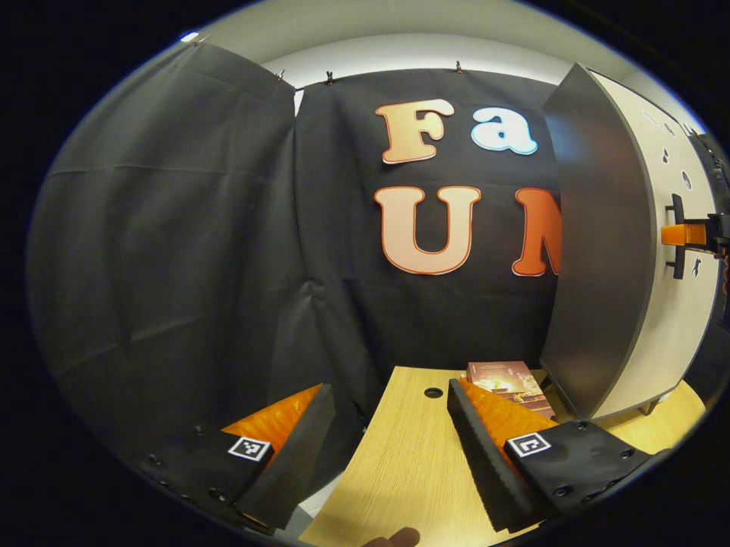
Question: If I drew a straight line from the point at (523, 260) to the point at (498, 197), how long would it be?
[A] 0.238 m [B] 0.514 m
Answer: A

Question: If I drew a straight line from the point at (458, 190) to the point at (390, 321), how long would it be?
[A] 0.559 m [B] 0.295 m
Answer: A

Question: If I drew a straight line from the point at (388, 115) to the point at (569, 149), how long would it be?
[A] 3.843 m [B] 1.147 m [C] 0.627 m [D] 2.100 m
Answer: C

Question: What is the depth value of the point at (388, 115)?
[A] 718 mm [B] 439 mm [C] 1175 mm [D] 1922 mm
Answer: A

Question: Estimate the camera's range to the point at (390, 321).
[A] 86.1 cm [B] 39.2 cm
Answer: A

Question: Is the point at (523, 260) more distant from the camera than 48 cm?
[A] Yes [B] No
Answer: A

